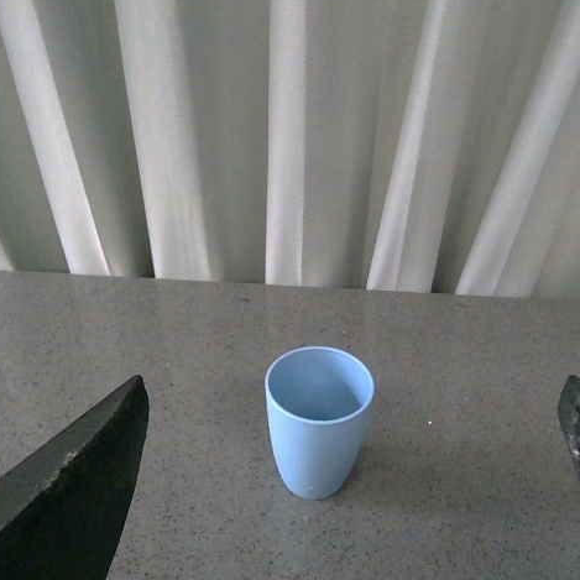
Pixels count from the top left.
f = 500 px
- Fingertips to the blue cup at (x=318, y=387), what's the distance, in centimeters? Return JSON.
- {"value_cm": 30.6}
